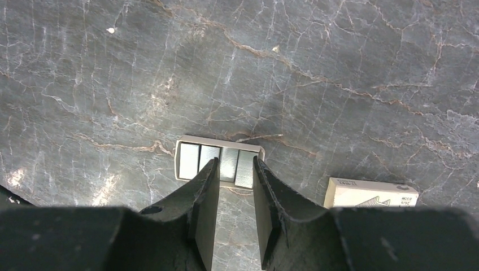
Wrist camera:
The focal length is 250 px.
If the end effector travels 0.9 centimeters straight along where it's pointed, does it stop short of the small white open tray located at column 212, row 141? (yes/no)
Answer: yes
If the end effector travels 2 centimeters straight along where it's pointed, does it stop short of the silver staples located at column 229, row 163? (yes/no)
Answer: no
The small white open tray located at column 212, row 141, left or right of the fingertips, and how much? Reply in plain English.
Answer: The lateral shift required before the jaws line up with the small white open tray located at column 212, row 141 is 0.6 inches to the left.
